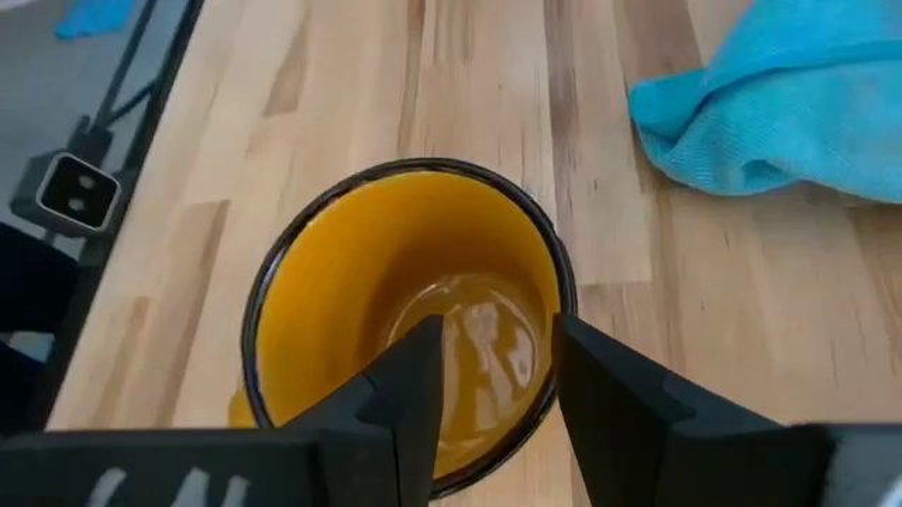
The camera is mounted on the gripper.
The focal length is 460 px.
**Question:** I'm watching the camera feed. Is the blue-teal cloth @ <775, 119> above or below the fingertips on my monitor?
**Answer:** The blue-teal cloth @ <775, 119> appears above the fingertips in the photo.

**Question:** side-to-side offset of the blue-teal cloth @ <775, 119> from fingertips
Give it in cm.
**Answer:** 12.1 cm to the right, approximately.

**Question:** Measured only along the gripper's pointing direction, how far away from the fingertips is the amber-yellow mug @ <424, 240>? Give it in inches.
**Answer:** Something like 3.2 in.

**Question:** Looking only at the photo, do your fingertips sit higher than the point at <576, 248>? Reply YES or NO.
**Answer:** NO.

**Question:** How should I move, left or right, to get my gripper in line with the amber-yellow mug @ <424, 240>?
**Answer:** Left.

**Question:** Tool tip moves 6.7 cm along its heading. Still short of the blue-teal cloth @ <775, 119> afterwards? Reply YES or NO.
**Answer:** YES

